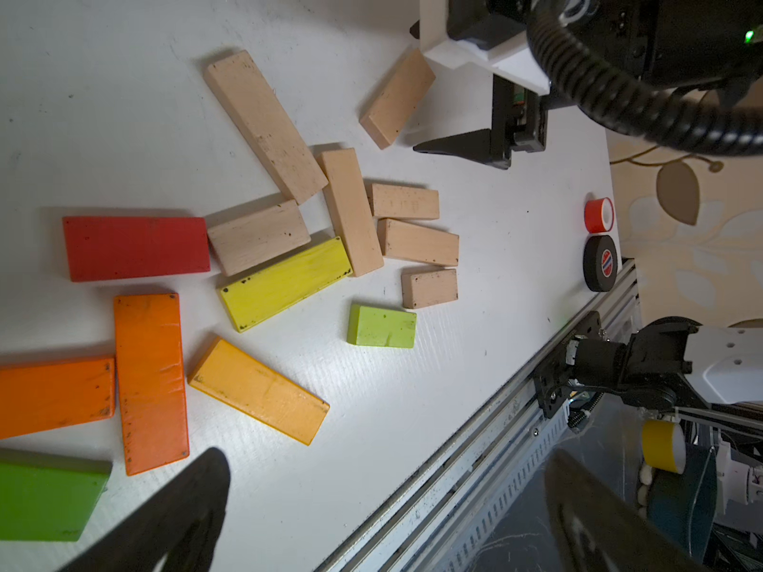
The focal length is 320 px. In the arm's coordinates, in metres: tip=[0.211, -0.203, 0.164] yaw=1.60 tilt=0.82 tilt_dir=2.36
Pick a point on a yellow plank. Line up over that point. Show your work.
Yellow plank: at (237, 380)
Spot straight below the gripper: (257, 381)
Error right in the picture ≈ -0.012 m
Error up in the picture ≈ 0.002 m
Picture right, in the arm's axes = (cos(yaw), sin(yaw)) = (cos(1.60), sin(1.60)) = (-0.029, 1.000)
Picture up, in the arm's axes = (-sin(yaw), cos(yaw)) = (-1.000, -0.029)
Move = error right × picture right + error up × picture up = -0.012 × (-0.029, 1.000) + 0.002 × (-1.000, -0.029) = (-0.002, -0.012) m
Goal = tip + move = (0.211, -0.203) + (-0.002, -0.012) = (0.209, -0.215) m
Distance to move = √((-0.002)² + (-0.012)²) = 0.012 m
Already lined up (within 0.02 m)? 0.012 < 0.02, so yes
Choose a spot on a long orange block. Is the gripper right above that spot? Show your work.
Long orange block: at (148, 328)
Spot straight below the gripper: (257, 381)
Error right in the picture ≈ -0.057 m
Error up in the picture ≈ 0.034 m
Picture right, in the arm's axes = (cos(yaw), sin(yaw)) = (cos(1.60), sin(1.60)) = (-0.029, 1.000)
Picture up, in the arm's axes = (-sin(yaw), cos(yaw)) = (-1.000, -0.029)
Move = error right × picture right + error up × picture up = -0.057 × (-0.029, 1.000) + 0.034 × (-1.000, -0.029) = (-0.032, -0.058) m
Goal = tip + move = (0.211, -0.203) + (-0.032, -0.058) = (0.179, -0.261) m
Distance to move = √((-0.032)² + (-0.058)²) = 0.066 m
Lined up (within 0.02 m)? 0.066 ≥ 0.02, so no
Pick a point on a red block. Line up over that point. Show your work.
Red block: at (117, 247)
Spot straight below the gripper: (257, 381)
Error right in the picture ≈ -0.071 m
Error up in the picture ≈ 0.073 m
Picture right, in the arm's axes = (cos(yaw), sin(yaw)) = (cos(1.60), sin(1.60)) = (-0.029, 1.000)
Picture up, in the arm's axes = (-sin(yaw), cos(yaw)) = (-1.000, -0.029)
Move = error right × picture right + error up × picture up = -0.071 × (-0.029, 1.000) + 0.073 × (-1.000, -0.029) = (-0.071, -0.073) m
Goal = tip + move = (0.211, -0.203) + (-0.071, -0.073) = (0.140, -0.276) m
Distance to move = √((-0.071)² + (-0.073)²) = 0.102 m
Already lined up (within 0.02 m)? 0.102 ≥ 0.02, so no
